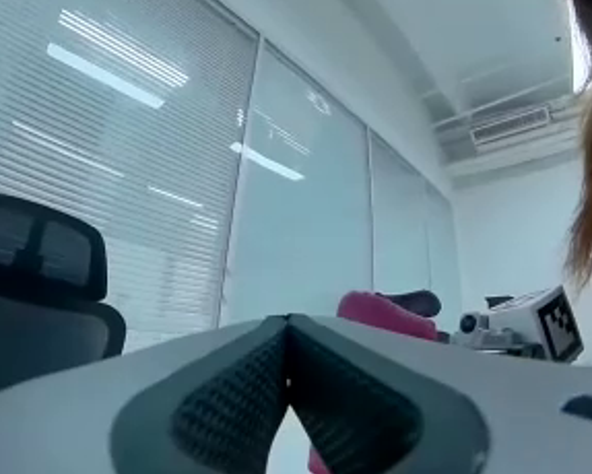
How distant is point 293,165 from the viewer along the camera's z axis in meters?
1.447

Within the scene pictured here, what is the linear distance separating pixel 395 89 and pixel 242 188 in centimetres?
219.3

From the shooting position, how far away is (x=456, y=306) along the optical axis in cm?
325.9

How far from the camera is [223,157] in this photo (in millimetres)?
1148

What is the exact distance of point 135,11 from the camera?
33.71 inches

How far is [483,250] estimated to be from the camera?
333.2 centimetres

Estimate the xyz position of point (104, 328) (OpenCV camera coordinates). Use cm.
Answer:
(-46.6, 24.9, 71.4)

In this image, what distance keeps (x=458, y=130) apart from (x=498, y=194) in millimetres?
878

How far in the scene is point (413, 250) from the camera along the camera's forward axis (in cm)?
247.3

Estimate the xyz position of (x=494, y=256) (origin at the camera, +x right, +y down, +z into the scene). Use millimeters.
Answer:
(2193, 305, 3261)

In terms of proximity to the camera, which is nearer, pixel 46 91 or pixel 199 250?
pixel 46 91

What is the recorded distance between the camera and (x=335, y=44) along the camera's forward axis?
1869 mm

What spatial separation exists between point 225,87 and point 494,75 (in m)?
2.903

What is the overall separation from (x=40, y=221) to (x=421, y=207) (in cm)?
279.5

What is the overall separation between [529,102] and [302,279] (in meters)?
3.369

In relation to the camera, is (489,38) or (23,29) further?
(489,38)

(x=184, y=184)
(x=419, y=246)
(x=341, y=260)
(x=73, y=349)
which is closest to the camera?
(x=73, y=349)

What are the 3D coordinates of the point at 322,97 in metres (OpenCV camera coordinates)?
(0.169, -0.817, 1.711)

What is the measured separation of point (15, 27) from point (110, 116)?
1.346 ft

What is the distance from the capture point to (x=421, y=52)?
2440 mm

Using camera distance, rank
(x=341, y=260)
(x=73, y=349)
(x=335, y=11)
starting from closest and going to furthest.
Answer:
(x=73, y=349), (x=341, y=260), (x=335, y=11)

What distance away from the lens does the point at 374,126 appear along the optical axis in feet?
7.031

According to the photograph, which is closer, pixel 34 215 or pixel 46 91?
pixel 34 215
